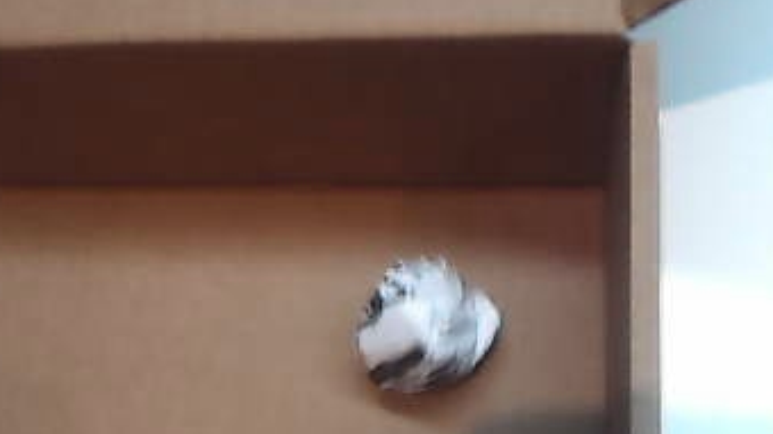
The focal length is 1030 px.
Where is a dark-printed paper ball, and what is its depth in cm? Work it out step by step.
Position in the image: (426, 326)
Endpoints: (378, 387), (465, 280)
Size in pixels = √((465 − 378)² + (387 − 280)²) = 138 px
Physical size ≈ 3.2 cm
Distance from the camera = focal length × physical size ÷ size in pixels = 1030 × 3.2 ÷ 138 = 23.9 cm
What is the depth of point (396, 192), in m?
0.271
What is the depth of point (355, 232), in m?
0.269
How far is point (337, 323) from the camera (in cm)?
26.1
